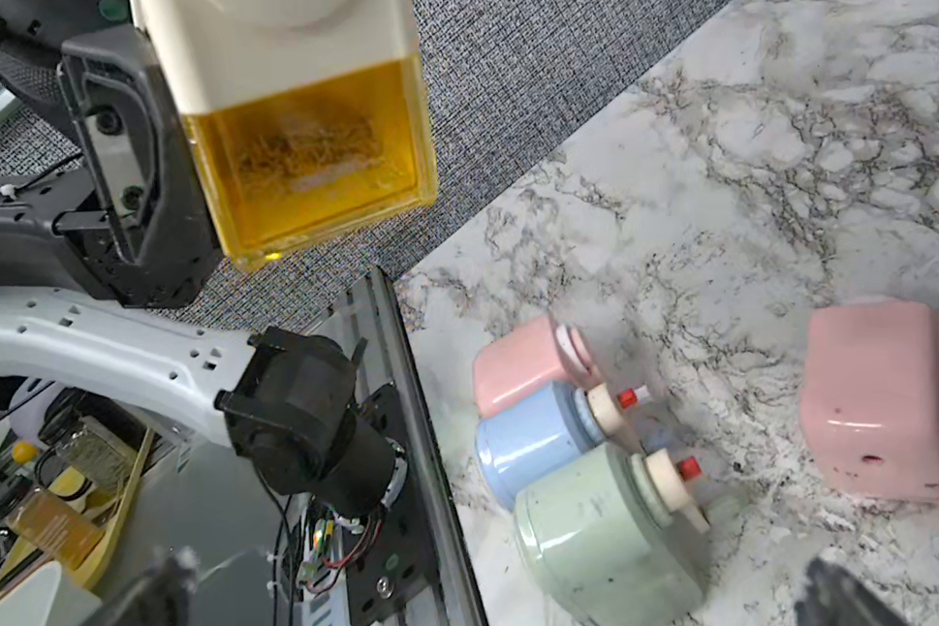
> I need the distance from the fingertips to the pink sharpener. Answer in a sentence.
The distance from the fingertips to the pink sharpener is 23.2 centimetres.
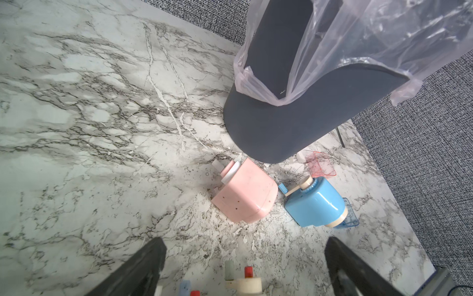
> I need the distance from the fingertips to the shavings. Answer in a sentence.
The distance from the fingertips to the shavings is 16.4 centimetres.
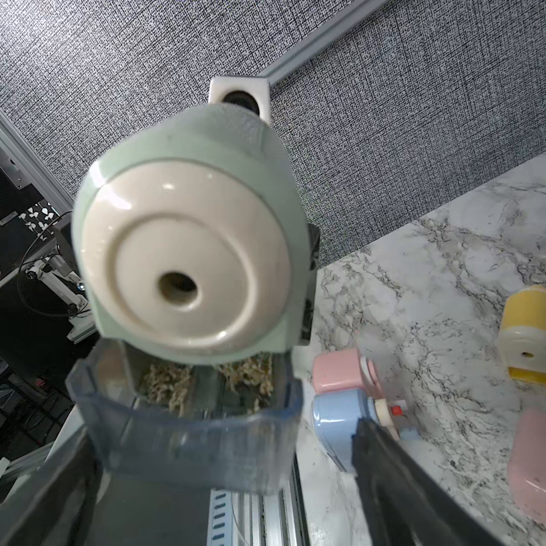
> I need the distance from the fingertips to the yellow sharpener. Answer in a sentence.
The distance from the fingertips to the yellow sharpener is 35.5 centimetres.
